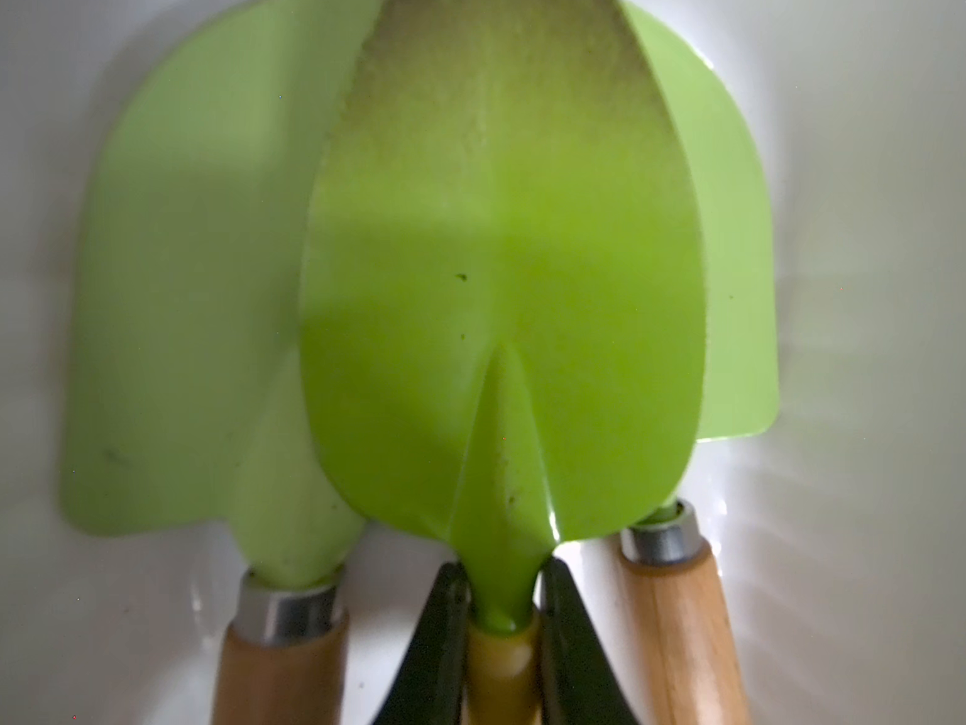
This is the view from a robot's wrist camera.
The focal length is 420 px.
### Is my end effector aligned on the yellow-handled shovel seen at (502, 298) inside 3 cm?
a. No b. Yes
a.

